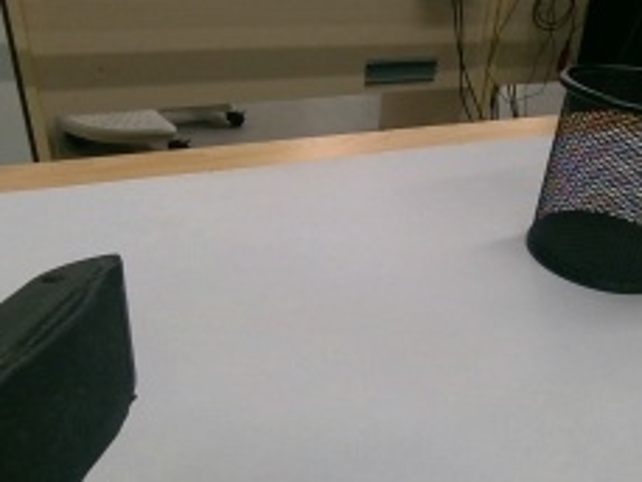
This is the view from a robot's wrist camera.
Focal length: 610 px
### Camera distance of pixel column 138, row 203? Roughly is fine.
About 37 centimetres

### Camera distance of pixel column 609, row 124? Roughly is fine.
About 28 centimetres

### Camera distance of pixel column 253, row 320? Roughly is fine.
About 28 centimetres

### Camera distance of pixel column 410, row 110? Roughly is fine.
About 203 centimetres

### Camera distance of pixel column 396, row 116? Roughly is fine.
About 215 centimetres

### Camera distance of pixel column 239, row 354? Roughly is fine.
About 26 centimetres

